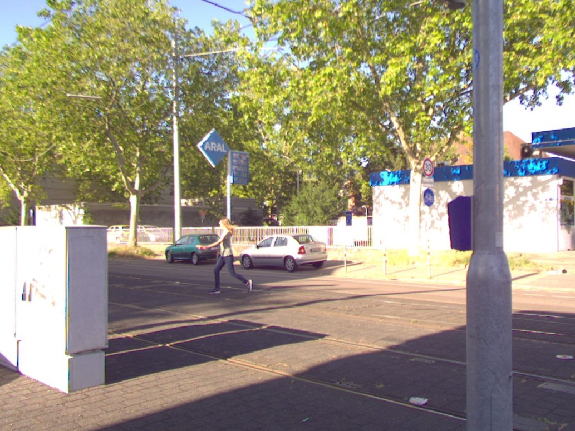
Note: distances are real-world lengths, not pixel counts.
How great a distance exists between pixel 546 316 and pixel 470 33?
24.8 feet

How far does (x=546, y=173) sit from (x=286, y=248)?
11077mm

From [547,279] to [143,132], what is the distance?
2565cm

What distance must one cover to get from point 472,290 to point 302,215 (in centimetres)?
1949

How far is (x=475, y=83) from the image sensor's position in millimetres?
1768

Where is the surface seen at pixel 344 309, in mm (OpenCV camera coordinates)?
(999, 1567, 9472)

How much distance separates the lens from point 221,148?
1244 inches

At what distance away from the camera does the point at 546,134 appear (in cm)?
2191

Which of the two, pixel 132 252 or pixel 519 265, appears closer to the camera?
pixel 519 265

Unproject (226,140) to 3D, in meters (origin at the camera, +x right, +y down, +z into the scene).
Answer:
(-3.47, -4.28, 33.03)

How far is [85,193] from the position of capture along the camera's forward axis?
72675 mm

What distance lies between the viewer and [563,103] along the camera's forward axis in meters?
19.6

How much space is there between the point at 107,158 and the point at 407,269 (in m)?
26.1

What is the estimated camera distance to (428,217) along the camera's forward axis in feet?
86.2

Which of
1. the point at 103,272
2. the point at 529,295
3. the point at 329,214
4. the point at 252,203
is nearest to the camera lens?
the point at 103,272

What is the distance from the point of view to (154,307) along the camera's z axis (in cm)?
1023

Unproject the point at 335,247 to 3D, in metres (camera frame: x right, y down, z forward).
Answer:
(2.72, 1.75, 30.89)

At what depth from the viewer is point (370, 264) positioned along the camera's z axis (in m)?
22.0

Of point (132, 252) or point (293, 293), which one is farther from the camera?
point (132, 252)

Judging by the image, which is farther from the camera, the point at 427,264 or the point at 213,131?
the point at 213,131

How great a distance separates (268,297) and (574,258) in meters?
14.4

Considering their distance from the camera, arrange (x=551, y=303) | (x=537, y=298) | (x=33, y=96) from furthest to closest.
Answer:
(x=33, y=96) > (x=537, y=298) > (x=551, y=303)

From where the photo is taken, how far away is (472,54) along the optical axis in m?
1.81
